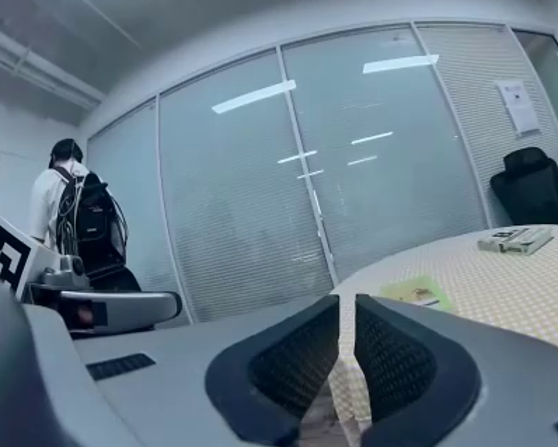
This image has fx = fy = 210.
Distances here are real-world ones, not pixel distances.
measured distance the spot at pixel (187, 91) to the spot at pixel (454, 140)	204.2 centimeters
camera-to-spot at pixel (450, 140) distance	100.4 centimeters
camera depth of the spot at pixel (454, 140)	99.4 centimeters
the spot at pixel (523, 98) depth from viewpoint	74.3 centimeters
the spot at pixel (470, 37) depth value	84.8 centimeters
